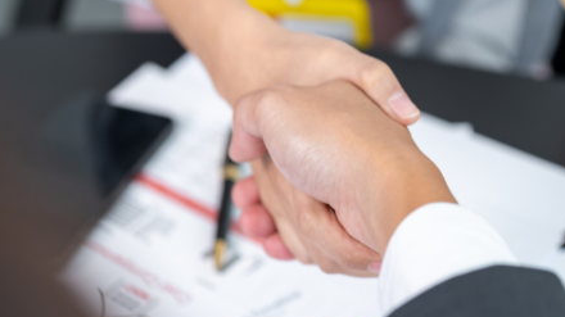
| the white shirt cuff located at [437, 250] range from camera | 57.0 cm |
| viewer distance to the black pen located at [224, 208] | 84.5 cm |
